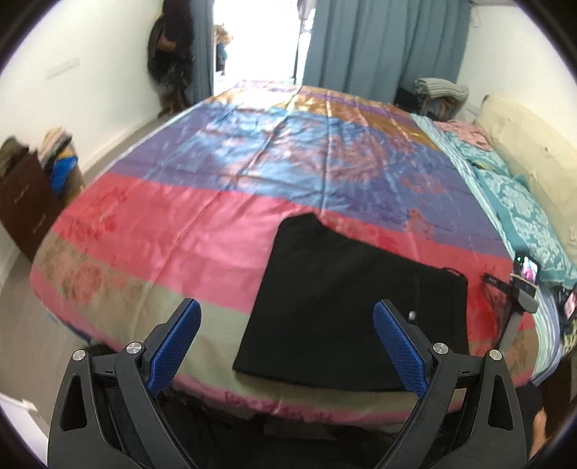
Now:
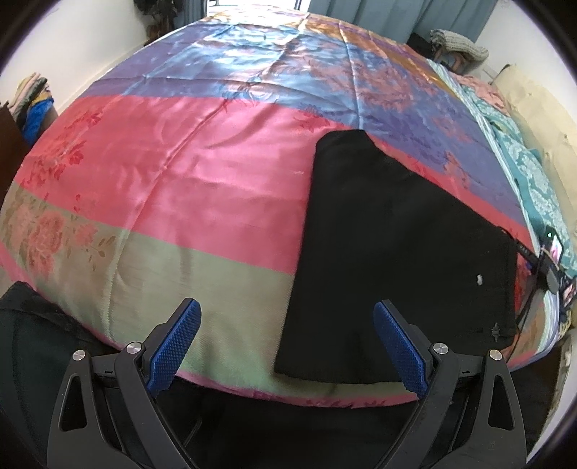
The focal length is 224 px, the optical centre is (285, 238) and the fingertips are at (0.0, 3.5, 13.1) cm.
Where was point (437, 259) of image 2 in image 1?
[363, 302]
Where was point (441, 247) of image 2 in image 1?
[368, 294]
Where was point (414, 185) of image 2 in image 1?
[349, 250]
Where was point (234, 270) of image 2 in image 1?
[217, 310]
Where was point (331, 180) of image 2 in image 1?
[280, 255]
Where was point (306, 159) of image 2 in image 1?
[270, 238]
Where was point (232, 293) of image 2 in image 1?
[214, 324]
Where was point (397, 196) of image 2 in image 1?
[332, 259]
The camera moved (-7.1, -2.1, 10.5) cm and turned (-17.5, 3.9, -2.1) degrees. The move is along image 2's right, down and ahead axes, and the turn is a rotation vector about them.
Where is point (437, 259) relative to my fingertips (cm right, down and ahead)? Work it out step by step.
Match in image 1: (363, 302)
Lens distortion: too large to triangulate
Estimated depth ≈ 18.1 cm
Right of the camera ≈ 14.9 cm
Down from the camera ≈ 2.0 cm
From the fingertips = (right, down, depth) - fingertips = (14.9, 2.0, 18.1) - (0.0, 3.5, 13.1) = (14.9, -1.5, 5.0) cm
Between the fingers? no
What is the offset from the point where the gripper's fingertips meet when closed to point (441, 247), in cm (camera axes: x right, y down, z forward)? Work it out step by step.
Match in image 1: (368, 294)
Lens distortion: too large to triangulate
Estimated depth ≈ 18.6 cm
Right of the camera ≈ 15.8 cm
Down from the camera ≈ 0.9 cm
From the fingertips = (right, down, depth) - fingertips = (15.8, 0.9, 18.6) - (0.0, 3.5, 13.1) = (15.8, -2.6, 5.5) cm
Between the fingers? no
